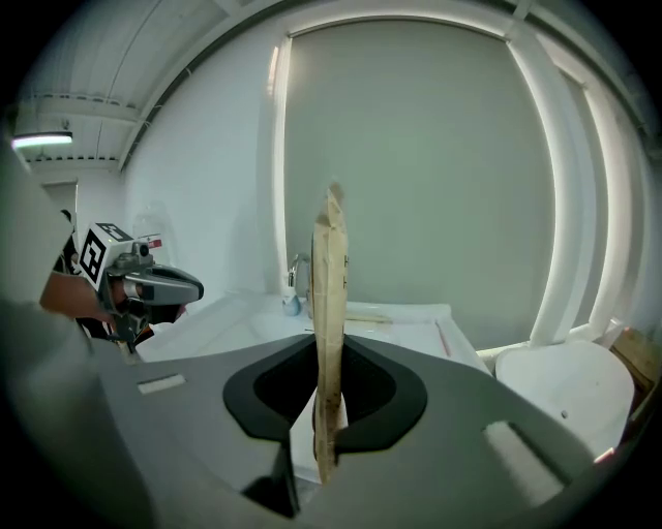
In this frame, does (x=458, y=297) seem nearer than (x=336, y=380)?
No

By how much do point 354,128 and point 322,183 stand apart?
0.951 feet

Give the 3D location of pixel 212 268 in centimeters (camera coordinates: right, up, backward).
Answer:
(-65.8, -4.3, -73.9)

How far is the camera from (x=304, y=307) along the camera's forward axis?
598mm

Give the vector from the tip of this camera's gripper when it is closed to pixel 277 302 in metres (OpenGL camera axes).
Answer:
(-0.226, -0.128, -0.533)

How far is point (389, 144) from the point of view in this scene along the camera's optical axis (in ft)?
1.79

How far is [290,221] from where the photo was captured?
2.401ft

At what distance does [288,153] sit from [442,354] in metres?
1.00

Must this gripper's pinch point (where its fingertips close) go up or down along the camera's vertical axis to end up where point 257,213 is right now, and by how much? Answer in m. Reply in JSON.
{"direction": "up", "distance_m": 0.250}

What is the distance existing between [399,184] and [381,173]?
9.0 centimetres

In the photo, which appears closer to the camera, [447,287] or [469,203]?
[469,203]

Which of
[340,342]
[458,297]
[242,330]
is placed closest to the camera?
[340,342]

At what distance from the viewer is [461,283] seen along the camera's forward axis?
0.59m

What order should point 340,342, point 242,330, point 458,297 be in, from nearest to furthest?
point 340,342 < point 242,330 < point 458,297

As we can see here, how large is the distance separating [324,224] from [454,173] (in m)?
0.74

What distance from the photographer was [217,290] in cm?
76.8

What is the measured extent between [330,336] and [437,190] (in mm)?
713

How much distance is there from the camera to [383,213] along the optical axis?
2.031 ft

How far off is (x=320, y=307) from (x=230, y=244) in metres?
0.76

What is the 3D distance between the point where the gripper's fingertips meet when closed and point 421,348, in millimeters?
454

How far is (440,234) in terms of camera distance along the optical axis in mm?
577

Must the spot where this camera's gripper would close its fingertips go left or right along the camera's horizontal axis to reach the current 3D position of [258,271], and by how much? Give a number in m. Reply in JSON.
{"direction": "left", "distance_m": 0.324}

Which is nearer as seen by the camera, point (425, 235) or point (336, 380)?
point (336, 380)

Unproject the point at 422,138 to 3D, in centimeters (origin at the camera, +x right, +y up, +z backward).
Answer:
(38.3, 51.4, -50.4)

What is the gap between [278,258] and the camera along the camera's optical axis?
0.77 meters

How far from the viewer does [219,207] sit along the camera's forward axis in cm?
64.5

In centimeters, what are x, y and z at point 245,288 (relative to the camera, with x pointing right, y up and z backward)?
(-42.2, -14.0, -70.2)
